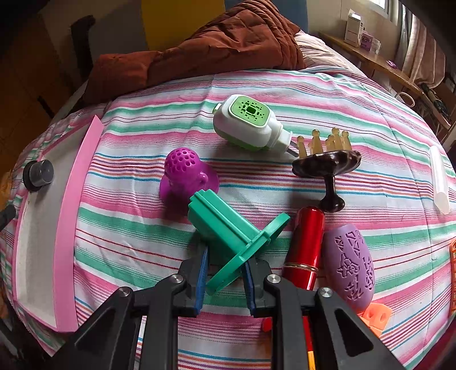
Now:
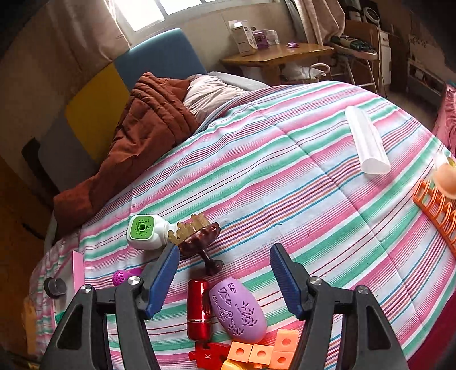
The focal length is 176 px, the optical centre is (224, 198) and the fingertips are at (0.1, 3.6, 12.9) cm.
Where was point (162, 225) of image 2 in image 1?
[277, 123]
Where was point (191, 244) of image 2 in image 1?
[329, 161]
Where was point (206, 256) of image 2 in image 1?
[332, 186]
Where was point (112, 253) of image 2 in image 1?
[158, 132]
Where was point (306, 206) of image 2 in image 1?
[402, 195]
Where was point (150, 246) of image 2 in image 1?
[252, 138]
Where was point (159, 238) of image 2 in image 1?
[270, 135]
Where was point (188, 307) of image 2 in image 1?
[297, 244]
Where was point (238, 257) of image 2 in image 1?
[350, 206]
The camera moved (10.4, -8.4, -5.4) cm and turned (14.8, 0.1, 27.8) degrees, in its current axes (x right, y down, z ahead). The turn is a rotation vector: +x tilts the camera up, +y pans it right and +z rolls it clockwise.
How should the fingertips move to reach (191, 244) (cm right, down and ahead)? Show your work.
Match in image 1: (329, 161)
Lens distortion: too large to triangulate
Depth by eye ≈ 17.1 cm
Right of the camera ≈ -3.3 cm
Down from the camera ≈ 4.6 cm
From the fingertips = (right, down, depth) - fingertips = (-3.3, 4.6, 17.1) - (0.1, 3.6, 12.9) = (-3.4, 1.0, 4.2) cm
Between the fingers? no
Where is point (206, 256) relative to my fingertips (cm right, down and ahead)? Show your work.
Match in image 1: (332, 186)
Lens distortion: too large to triangulate
Depth by eye ≈ 18.4 cm
Right of the camera ≈ -2.0 cm
Down from the camera ≈ 6.4 cm
From the fingertips = (right, down, depth) - fingertips = (-2.0, 6.4, 18.4) - (0.1, 3.6, 12.9) = (-2.1, 2.8, 5.5) cm
Between the fingers? no
